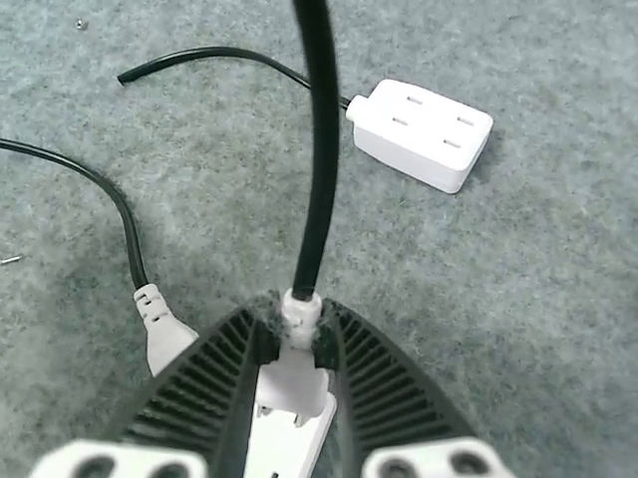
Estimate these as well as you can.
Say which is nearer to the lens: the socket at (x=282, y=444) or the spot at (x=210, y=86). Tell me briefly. The nearer one is the socket at (x=282, y=444).
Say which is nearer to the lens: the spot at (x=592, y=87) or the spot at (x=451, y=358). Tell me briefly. The nearer one is the spot at (x=451, y=358).
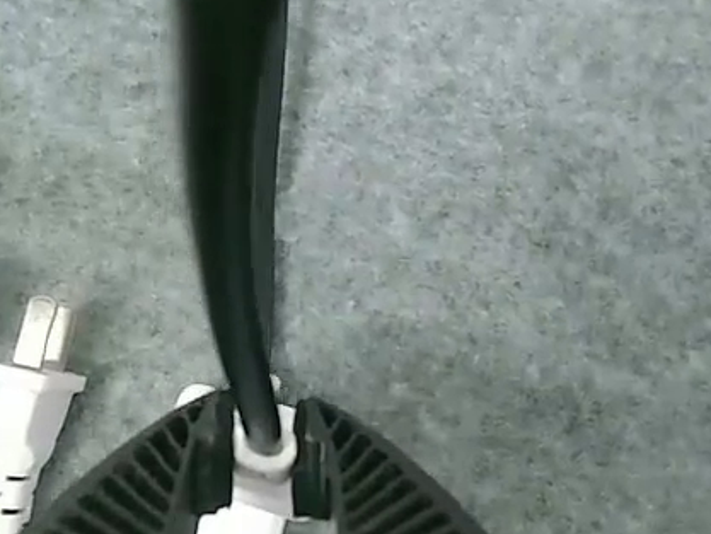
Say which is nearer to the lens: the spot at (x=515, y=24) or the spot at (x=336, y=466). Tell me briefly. The nearer one is the spot at (x=336, y=466).
